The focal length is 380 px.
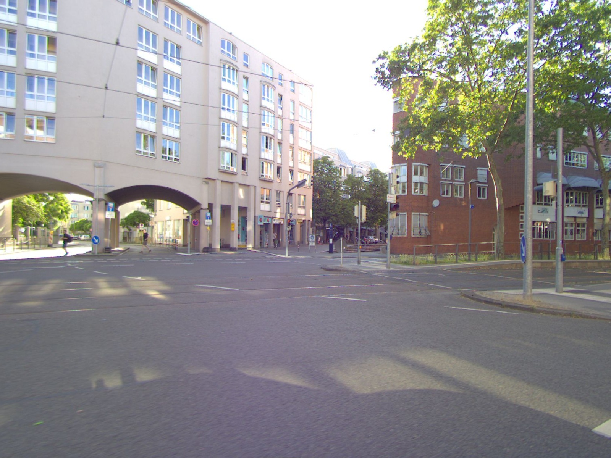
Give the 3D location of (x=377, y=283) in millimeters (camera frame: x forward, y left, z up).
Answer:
(11328, -2143, -1575)

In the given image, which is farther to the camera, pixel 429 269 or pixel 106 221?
pixel 106 221

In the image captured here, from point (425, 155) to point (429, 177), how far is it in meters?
2.18

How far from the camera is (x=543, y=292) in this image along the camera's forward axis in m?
9.95

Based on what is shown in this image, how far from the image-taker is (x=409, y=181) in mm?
39017

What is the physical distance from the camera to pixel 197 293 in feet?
28.4

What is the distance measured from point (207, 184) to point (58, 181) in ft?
40.0

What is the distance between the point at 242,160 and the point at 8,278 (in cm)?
3199

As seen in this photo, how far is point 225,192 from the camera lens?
3679 centimetres

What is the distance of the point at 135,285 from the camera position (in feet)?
32.5

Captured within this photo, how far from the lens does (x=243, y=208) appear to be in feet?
134

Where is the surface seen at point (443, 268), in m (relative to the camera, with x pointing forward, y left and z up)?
(17.52, -6.33, -1.74)

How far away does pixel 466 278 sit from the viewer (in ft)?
43.2

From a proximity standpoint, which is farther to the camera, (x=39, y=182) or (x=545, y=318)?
(x=39, y=182)

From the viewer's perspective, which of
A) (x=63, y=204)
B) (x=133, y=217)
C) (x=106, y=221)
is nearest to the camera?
(x=106, y=221)

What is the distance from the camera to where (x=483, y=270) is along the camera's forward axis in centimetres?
1713

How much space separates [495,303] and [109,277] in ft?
34.7

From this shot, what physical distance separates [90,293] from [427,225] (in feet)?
118

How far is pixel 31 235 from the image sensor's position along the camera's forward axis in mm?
44419

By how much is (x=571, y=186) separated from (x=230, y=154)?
41.1 metres

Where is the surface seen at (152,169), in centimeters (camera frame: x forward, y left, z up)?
(3022, 1251, 469)

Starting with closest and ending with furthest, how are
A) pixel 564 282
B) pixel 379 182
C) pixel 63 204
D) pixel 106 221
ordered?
pixel 564 282
pixel 106 221
pixel 63 204
pixel 379 182

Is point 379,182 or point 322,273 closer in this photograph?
point 322,273
